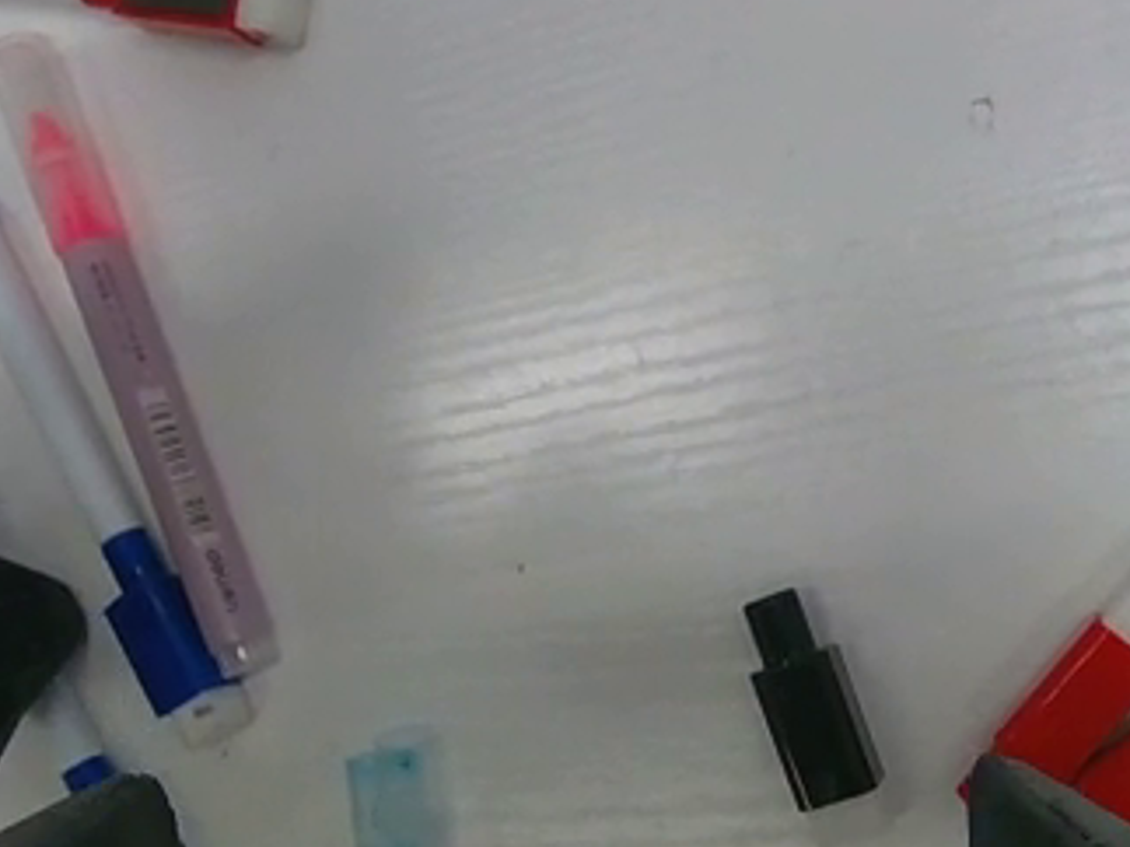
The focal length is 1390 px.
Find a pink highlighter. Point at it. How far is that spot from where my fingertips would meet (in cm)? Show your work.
Where the fingertips would meet: pixel (563, 805), depth: about 14.9 cm
Pink highlighter: pixel (26, 71), depth: about 24.4 cm
Ahead = object depth - fingertip depth = 24.4 - 14.9 = 9.5 cm
Right of the fingertips: about -9.9 cm
Down from the fingertips: about -11.8 cm
Total distance = sqrt(ahead^2 + right^2 + down^2) = sqrt(9.5^2 + (-9.9)^2 + (-11.8)^2) = 18.1 cm
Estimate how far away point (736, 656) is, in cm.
22.3
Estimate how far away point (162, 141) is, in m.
0.24
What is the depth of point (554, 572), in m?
0.23
